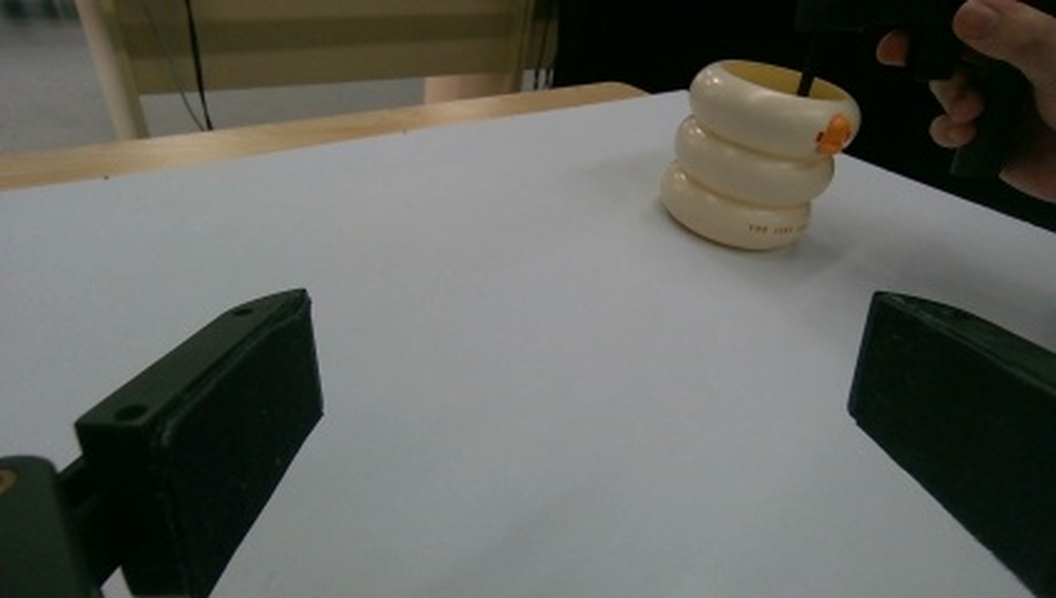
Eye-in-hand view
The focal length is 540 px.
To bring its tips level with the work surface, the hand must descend 0.10 m.
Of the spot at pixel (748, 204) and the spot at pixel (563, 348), the spot at pixel (563, 348) is lower.
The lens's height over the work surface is 0.17 m.
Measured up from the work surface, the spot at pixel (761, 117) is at 0.09 m.
